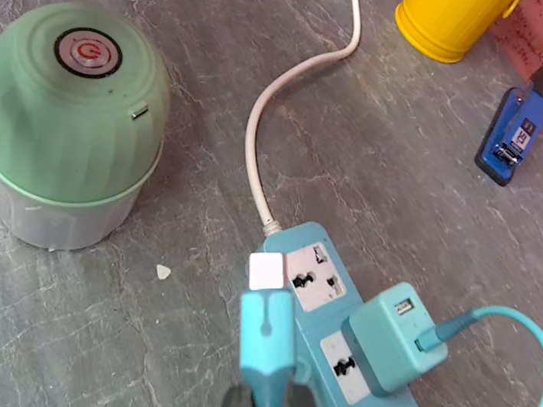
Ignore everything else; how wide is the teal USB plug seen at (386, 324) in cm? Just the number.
4.6
